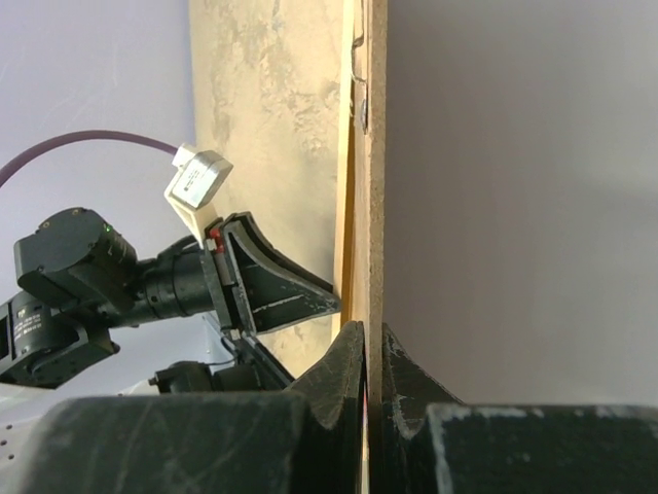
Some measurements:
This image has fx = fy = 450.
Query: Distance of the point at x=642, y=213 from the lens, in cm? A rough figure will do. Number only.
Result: 19
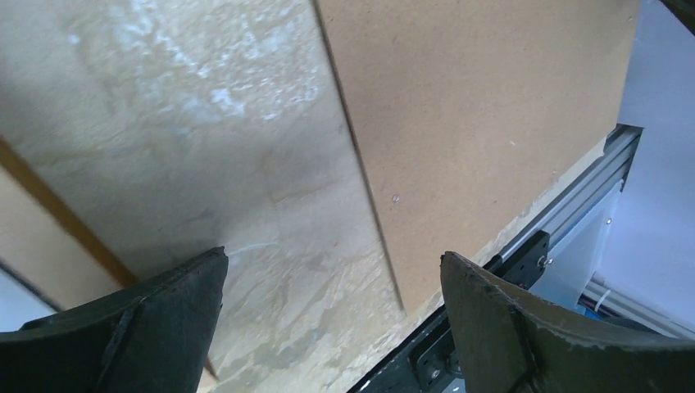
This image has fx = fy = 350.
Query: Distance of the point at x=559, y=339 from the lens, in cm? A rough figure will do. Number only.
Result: 7
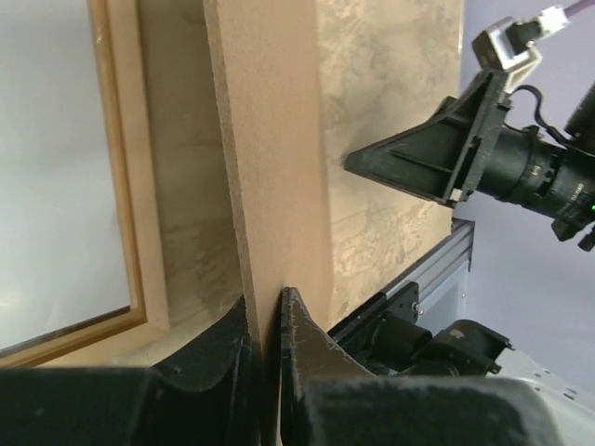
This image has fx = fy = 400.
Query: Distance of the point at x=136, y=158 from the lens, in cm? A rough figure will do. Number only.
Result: 24
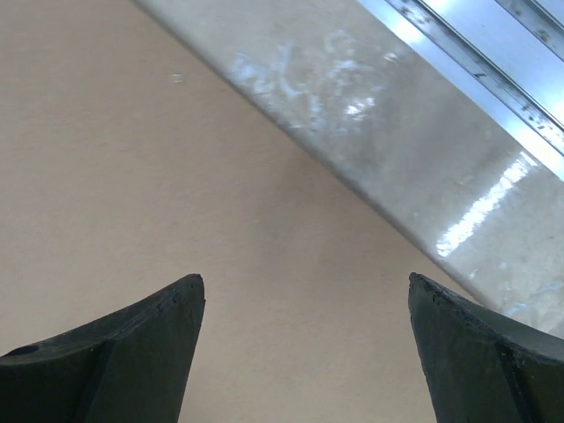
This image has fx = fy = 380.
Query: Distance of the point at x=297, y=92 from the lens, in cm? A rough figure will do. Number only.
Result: 18
